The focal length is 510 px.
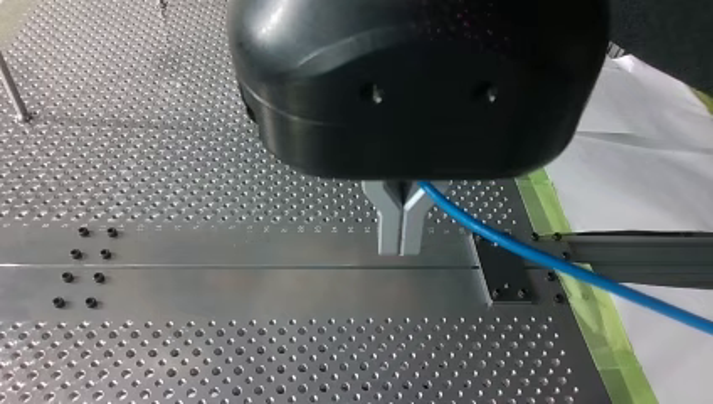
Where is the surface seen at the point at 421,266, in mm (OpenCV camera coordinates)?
(68, 56, 591)

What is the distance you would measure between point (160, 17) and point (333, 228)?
1.752 feet

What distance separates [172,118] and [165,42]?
19.5 centimetres

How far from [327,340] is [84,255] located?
0.28 metres

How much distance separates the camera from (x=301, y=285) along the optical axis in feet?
1.82

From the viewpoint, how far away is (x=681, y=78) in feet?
3.11

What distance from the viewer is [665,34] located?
94.9 centimetres

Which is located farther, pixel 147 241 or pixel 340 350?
pixel 147 241

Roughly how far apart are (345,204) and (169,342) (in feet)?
0.85

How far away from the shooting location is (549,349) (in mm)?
540

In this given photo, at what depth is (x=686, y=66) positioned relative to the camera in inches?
36.81

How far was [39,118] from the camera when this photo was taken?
675 mm

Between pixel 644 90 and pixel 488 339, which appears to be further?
pixel 644 90

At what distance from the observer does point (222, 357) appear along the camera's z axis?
491 mm

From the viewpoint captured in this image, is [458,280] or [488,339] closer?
[488,339]

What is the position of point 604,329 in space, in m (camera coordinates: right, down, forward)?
(0.266, 0.122, 0.563)

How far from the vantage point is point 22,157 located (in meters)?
0.63

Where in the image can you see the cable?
(580, 273)
